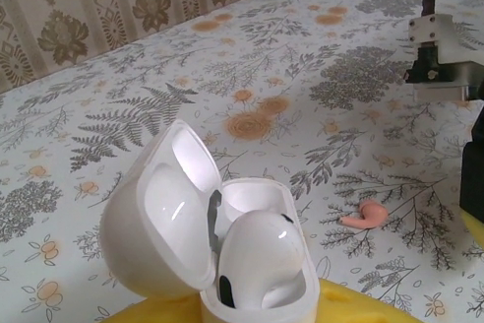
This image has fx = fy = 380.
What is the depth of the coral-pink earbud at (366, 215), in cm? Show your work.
Actual size ≈ 2.6 cm
Endpoints: (351, 227), (382, 205)
Size in pixels = √((382 − 351)² + (227 − 205)²) = 38 px
Distance from the camera = focal length × actual size ÷ size in pixels = 380 × 2.6 ÷ 38 = 26.0 cm
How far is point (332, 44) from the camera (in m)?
0.496
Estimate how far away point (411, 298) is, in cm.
22.6
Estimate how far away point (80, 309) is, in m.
0.233
